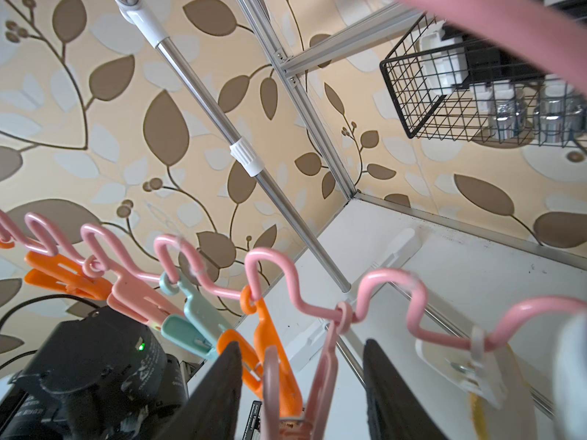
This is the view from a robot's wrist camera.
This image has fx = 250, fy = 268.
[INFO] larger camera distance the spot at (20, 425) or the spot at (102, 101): the spot at (102, 101)
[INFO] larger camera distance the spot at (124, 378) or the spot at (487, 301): the spot at (487, 301)
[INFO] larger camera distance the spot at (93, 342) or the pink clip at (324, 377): the spot at (93, 342)
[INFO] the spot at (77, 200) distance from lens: 545 mm
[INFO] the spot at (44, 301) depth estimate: 571 mm
